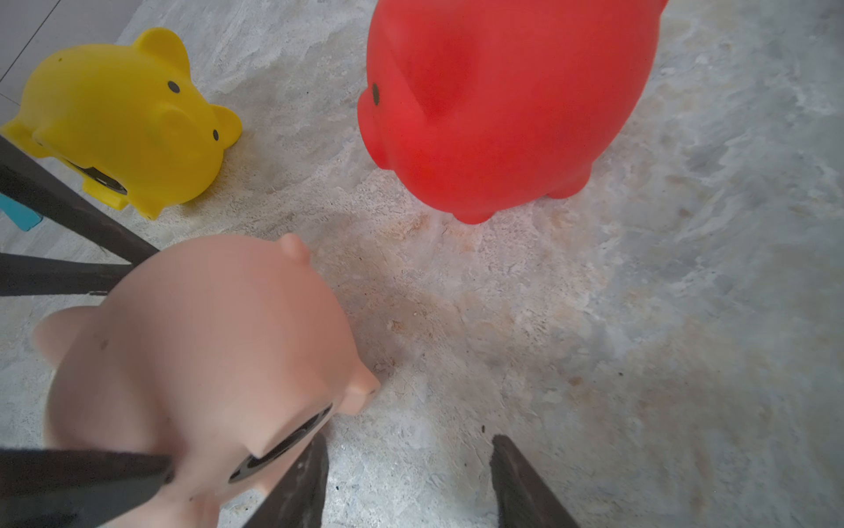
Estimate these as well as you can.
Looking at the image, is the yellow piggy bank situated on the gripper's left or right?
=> Left.
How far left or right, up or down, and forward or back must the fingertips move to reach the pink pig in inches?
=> Left by 2.7 inches, up by 0.8 inches, forward by 0.5 inches.
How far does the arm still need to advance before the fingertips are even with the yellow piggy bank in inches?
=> 6.1 inches.
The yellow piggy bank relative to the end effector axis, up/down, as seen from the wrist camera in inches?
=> Up by 3.7 inches.
